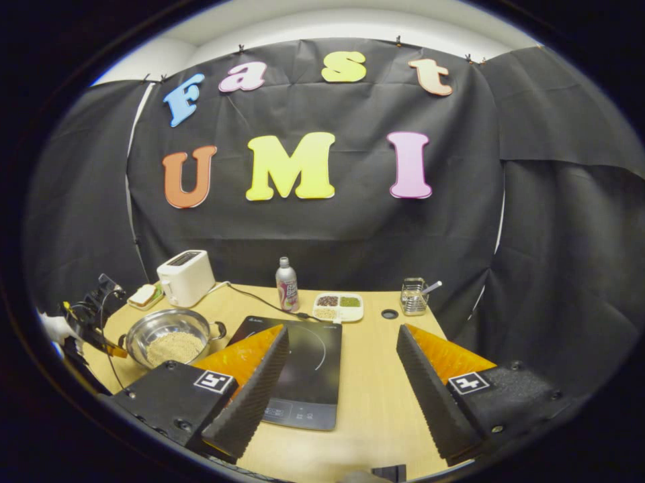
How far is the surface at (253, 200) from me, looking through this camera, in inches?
30.9 inches from the camera.
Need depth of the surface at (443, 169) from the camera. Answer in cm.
Depth: 67.8 centimeters.
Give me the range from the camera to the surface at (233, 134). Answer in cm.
Roughly 74.0 centimeters from the viewpoint.
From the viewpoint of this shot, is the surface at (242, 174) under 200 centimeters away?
yes
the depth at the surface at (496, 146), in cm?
The depth is 59.7 centimeters.
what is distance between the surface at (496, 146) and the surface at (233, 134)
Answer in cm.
Roughly 109.6 centimeters.
